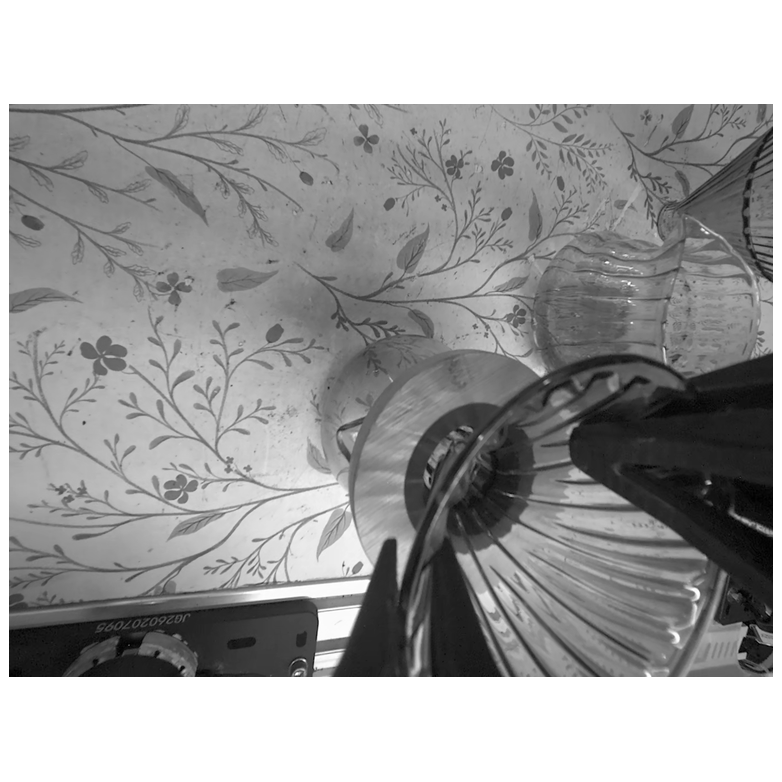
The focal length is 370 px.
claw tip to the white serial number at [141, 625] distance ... 213 mm
